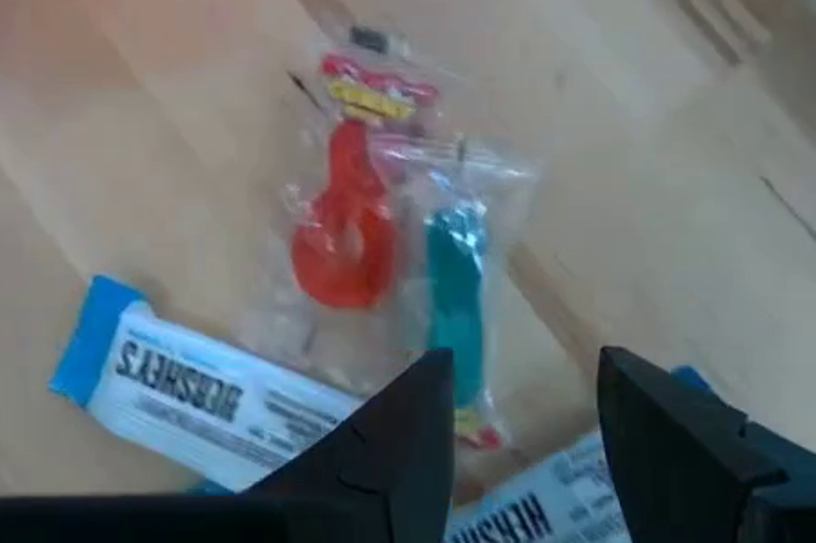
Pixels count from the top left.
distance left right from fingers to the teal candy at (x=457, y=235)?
16 mm to the left
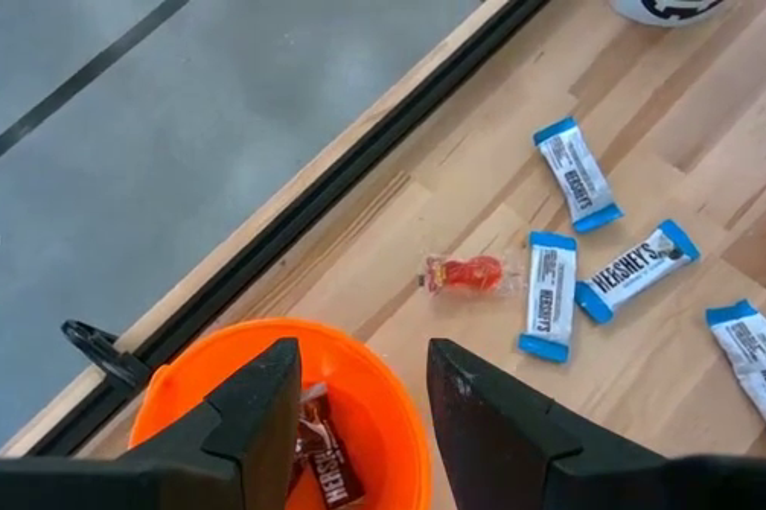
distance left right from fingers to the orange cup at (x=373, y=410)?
15 mm to the right
